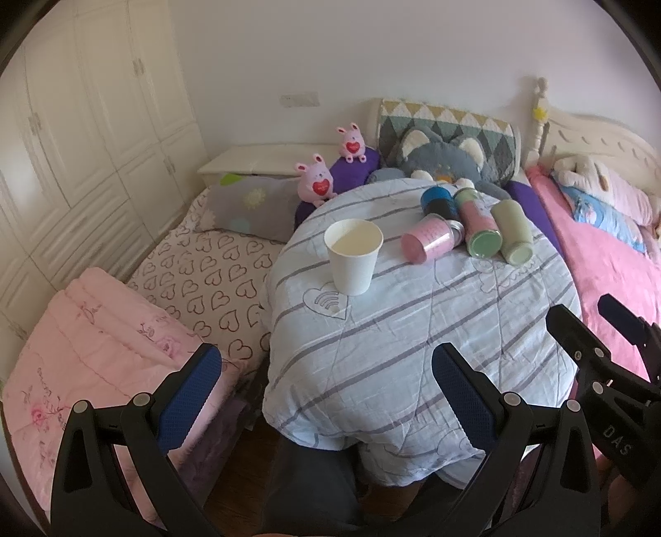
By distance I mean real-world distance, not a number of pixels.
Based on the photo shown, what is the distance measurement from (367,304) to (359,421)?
15.5cm

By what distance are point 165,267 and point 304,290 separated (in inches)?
41.75

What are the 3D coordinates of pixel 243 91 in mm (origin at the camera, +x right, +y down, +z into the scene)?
(-534, -1183, 1304)

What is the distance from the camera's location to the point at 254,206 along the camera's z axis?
1122 mm

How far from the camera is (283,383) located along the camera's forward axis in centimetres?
32.9

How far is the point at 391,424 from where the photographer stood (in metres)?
0.238

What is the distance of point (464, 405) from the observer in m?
0.076

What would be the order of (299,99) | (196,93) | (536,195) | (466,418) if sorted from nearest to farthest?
(466,418) < (536,195) < (299,99) < (196,93)

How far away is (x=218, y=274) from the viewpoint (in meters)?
1.020

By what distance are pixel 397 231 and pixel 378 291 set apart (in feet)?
0.465

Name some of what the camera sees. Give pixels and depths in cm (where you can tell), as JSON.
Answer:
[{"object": "white paper cup", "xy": [353, 256]}, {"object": "striped quilt", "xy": [413, 331], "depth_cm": 30.9}]

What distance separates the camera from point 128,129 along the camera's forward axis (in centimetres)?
107.3

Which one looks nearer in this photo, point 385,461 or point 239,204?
point 385,461

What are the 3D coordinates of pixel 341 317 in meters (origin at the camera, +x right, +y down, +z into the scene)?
(0.021, 0.060, 0.333)

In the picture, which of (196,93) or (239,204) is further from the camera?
(196,93)

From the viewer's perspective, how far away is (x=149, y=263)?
1132 millimetres

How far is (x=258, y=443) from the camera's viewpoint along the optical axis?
809 millimetres

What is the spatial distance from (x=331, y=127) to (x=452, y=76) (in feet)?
2.511
